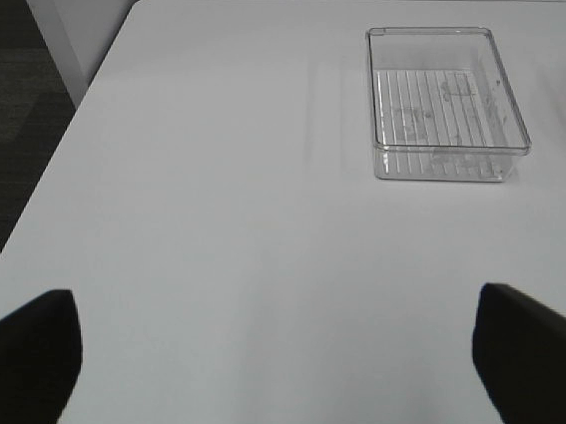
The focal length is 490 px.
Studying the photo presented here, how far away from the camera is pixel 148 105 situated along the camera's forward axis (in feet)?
1.787

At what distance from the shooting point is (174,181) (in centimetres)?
47.3

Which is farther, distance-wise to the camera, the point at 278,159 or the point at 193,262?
the point at 278,159

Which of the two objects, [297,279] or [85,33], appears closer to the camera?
[297,279]

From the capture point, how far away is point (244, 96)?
551 mm

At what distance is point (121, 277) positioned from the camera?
1.339 feet

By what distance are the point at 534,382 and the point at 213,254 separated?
1.111ft

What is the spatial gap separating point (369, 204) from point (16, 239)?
0.315m

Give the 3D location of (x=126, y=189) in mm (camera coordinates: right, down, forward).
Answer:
(-149, -22, 468)

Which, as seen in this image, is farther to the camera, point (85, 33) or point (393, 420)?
point (85, 33)

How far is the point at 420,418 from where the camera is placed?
1.105 feet

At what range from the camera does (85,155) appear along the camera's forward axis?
19.61 inches

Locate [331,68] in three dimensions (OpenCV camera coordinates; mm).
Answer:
(58, -170, 579)

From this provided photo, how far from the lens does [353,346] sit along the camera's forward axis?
0.368 metres

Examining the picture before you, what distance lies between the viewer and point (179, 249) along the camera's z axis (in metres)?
0.424

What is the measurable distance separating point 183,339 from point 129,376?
4.4 cm

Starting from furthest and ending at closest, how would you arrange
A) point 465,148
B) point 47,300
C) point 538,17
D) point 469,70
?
point 538,17 → point 469,70 → point 465,148 → point 47,300

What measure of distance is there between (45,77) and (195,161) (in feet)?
4.881

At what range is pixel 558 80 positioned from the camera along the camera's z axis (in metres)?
0.556

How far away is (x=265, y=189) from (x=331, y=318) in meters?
0.144

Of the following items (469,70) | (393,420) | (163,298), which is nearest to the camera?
(393,420)

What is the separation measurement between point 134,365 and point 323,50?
0.422 m

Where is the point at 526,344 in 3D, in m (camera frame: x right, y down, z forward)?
(0.049, 0.027, 0.102)
